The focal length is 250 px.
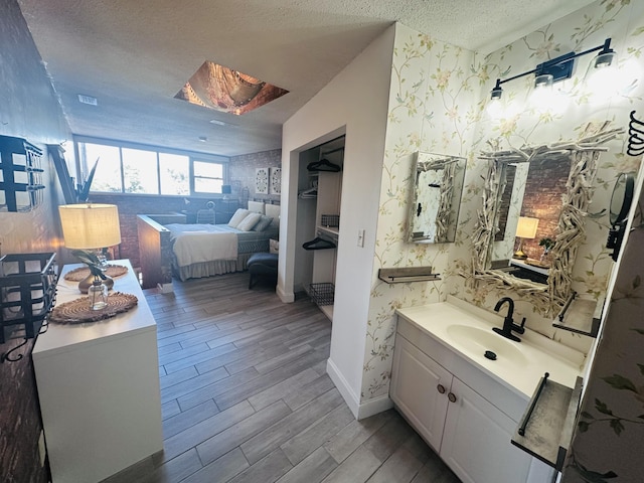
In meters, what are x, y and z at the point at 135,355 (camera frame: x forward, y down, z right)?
(1.26, 0.58, -0.95)

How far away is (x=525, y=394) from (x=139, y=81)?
138 inches

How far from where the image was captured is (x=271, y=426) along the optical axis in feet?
5.34

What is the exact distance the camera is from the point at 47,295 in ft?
3.67

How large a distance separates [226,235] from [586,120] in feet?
14.4

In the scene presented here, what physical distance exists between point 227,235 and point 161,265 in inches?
46.7

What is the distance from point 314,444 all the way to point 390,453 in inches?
18.3

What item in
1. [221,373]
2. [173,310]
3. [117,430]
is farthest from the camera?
[173,310]

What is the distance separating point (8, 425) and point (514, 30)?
9.09ft

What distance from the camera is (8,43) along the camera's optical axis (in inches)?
43.8

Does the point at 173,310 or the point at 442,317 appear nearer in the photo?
the point at 442,317

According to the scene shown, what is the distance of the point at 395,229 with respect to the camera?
1.60m

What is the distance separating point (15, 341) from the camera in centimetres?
90

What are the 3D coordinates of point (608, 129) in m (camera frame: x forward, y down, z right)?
(1.10, -0.50, 1.27)

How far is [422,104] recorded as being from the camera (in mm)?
1502

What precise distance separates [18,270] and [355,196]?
167 cm

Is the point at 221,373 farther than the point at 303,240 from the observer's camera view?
No

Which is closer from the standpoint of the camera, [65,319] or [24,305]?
[24,305]

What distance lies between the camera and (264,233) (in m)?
4.80

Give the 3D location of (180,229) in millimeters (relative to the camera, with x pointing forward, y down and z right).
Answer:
(4590, -215, -2621)

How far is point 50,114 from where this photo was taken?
7.06 feet

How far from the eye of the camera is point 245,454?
145 cm

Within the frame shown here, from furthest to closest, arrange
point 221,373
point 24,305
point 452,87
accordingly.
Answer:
point 221,373 → point 452,87 → point 24,305
